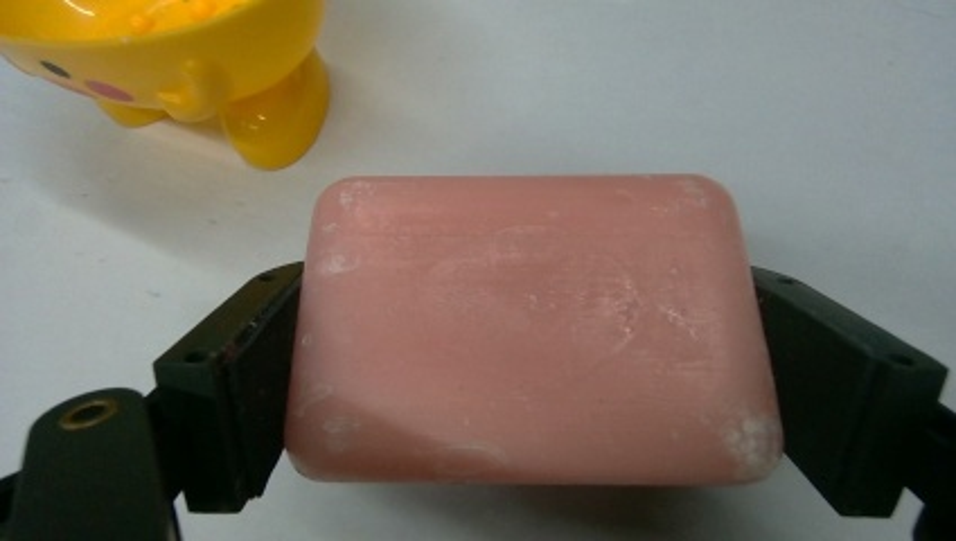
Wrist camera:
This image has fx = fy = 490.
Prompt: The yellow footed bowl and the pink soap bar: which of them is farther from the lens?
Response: Farther: the yellow footed bowl

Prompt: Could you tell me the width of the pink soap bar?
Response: I'd estimate 4.7 centimeters.

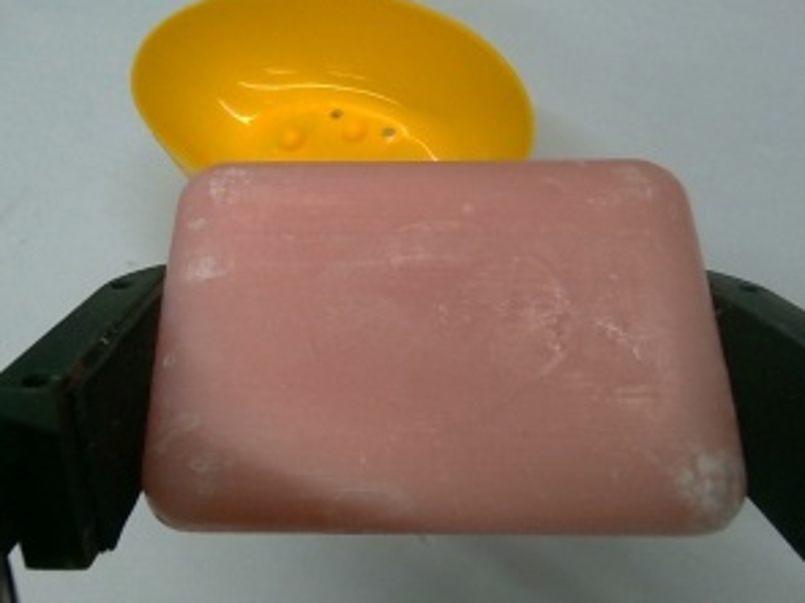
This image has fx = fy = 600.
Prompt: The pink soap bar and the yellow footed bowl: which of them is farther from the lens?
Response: Farther: the yellow footed bowl

